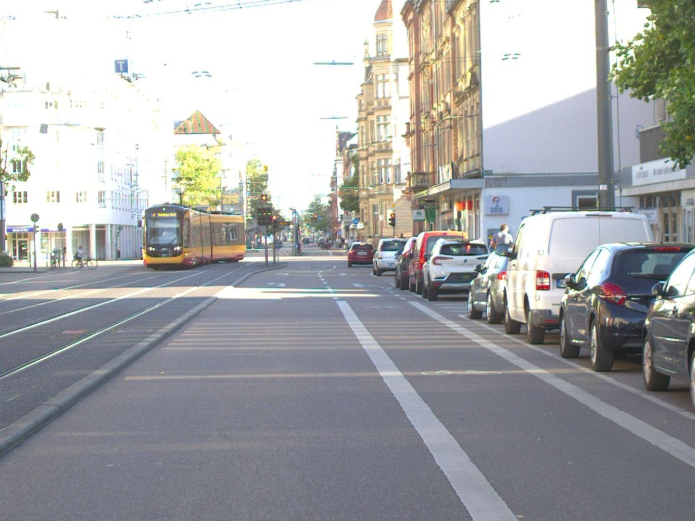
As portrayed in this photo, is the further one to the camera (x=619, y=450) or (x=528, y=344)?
(x=528, y=344)

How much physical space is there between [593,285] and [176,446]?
9.62 m

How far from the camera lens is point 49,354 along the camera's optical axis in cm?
2352

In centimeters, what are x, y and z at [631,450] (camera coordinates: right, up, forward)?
(210, -140, 1321)

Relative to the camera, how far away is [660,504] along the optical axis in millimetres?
10620

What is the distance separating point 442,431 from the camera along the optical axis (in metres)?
14.6

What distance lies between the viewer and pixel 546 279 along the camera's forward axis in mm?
25967

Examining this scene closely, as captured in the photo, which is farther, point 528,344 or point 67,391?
point 528,344

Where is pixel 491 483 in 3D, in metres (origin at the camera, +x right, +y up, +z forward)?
(0.93, -1.42, 11.52)

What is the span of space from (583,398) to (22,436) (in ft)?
19.4

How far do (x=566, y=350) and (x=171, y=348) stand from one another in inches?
218

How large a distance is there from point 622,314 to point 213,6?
24.9 meters

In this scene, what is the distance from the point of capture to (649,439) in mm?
13948

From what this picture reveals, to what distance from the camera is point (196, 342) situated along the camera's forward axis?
1042 inches

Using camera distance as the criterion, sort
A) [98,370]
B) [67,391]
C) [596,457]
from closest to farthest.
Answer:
[596,457] < [67,391] < [98,370]

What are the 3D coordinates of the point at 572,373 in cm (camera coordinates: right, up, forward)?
(255, -127, 2025)

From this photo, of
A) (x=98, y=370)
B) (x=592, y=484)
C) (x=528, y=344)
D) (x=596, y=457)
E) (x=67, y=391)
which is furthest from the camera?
(x=528, y=344)

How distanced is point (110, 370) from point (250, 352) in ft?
15.2

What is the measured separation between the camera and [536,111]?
75.4m

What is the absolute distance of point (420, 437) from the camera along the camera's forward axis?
14.1 metres

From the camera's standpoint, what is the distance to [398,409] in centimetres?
1636

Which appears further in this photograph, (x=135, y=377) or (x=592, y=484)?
(x=135, y=377)

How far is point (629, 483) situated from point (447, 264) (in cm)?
3326
